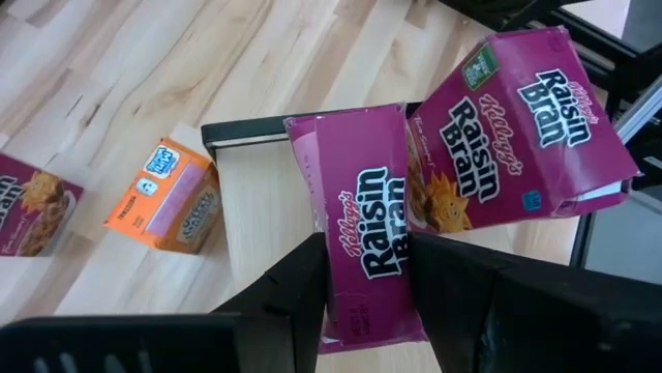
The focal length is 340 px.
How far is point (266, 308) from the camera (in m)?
0.060
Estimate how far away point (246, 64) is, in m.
0.401
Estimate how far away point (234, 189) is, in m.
0.220
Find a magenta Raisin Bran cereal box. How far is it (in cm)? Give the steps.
Position in the image: (520, 156)
Opposite edges: (501, 34), (526, 219)
Span in pixels = sqrt((526 - 501)^2 + (219 - 34)^2) = 187 px
True span: about 7.4 cm
Depth = focal length * true span / span in pixels = 340 * 7.4 / 187 = 13.5 cm
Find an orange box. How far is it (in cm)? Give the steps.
Position in the image: (163, 213)
Opposite edges: (148, 244), (196, 153)
Span in pixels = sqrt((196 - 148)^2 + (244 - 153)^2) = 103 px
True span: about 7.0 cm
Depth = focal length * true span / span in pixels = 340 * 7.0 / 103 = 23.1 cm
